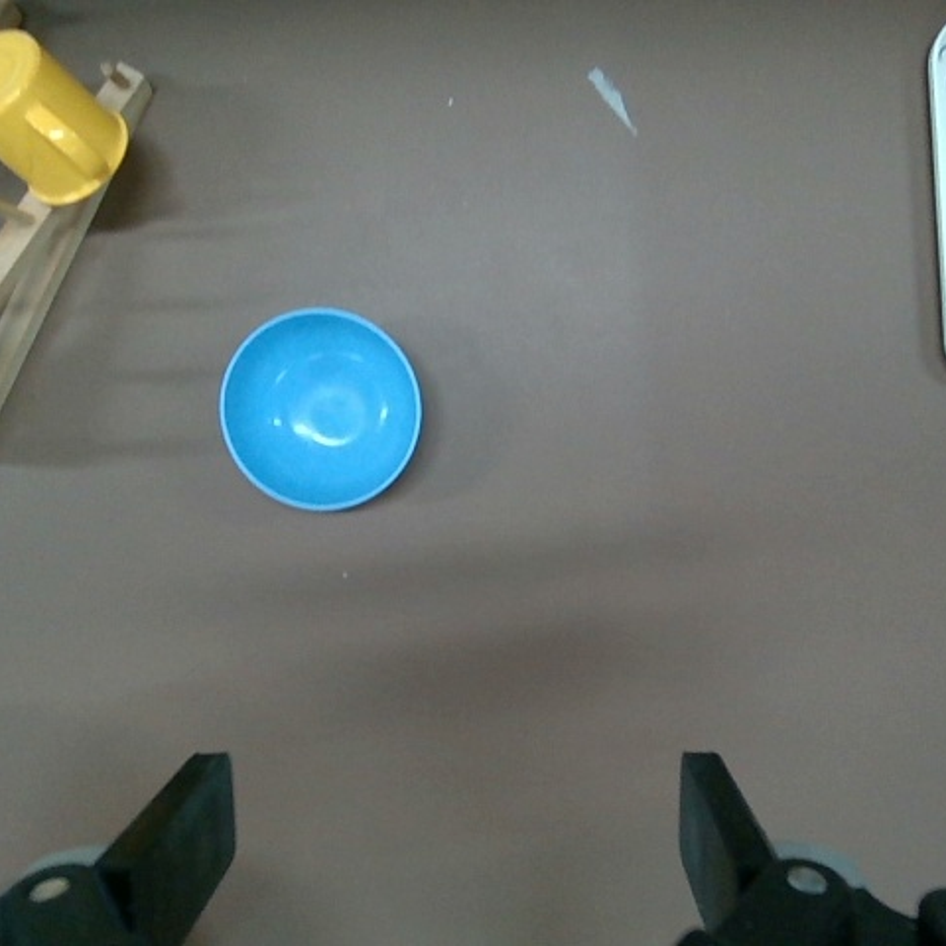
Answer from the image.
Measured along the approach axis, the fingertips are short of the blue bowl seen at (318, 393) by 0.391 metres.
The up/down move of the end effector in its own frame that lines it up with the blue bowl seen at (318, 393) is 0.091 metres up.
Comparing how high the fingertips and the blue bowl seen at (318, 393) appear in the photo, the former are lower.
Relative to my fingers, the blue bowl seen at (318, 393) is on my left.
